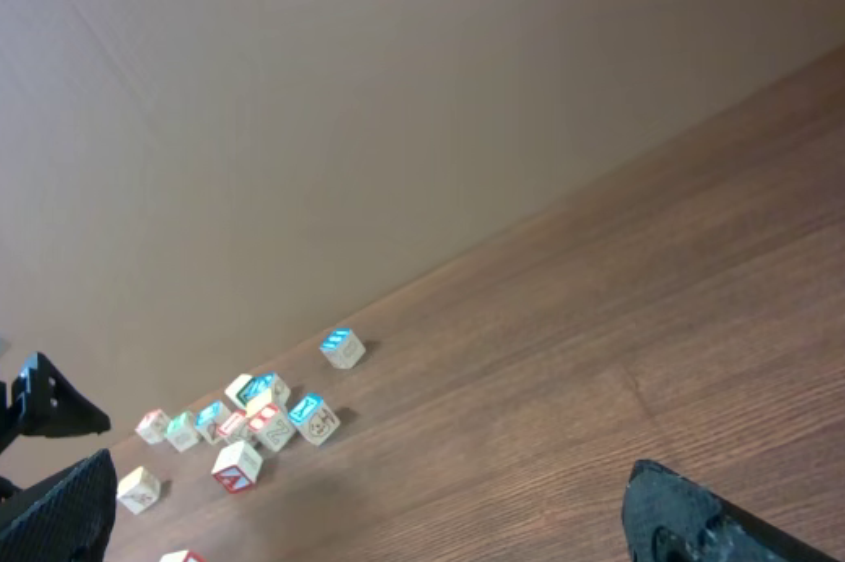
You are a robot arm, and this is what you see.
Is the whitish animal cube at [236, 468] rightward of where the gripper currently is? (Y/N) N.
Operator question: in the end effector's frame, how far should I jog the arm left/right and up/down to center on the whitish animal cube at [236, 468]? 12.0 centimetres left and 26.4 centimetres down.
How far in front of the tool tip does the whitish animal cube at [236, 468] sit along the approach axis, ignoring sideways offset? 28.5 centimetres.
